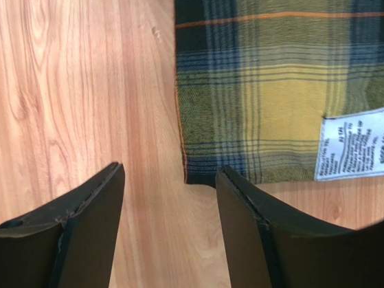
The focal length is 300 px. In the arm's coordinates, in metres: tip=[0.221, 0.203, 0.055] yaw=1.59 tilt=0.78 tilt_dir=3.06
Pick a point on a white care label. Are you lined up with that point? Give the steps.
White care label: at (355, 144)
Going straight down, the gripper lands at: (163, 157)
Offset right in the picture ≈ 0.113 m
Offset up in the picture ≈ 0.010 m
Picture right, in the arm's axes = (cos(yaw), sin(yaw)) = (cos(1.59), sin(1.59)) = (-0.019, 1.000)
Picture up, in the arm's axes = (-sin(yaw), cos(yaw)) = (-1.000, -0.019)
Move = offset right × picture right + offset up × picture up = 0.113 × (-0.019, 1.000) + 0.010 × (-1.000, -0.019) = (-0.012, 0.113) m
New position = tip + move = (0.221, 0.203) + (-0.012, 0.113) = (0.209, 0.316) m
Length of the move = √((-0.012)² + 0.113²) = 0.114 m
Lined up (within 0.02 m)? 0.114 ≥ 0.02, so no
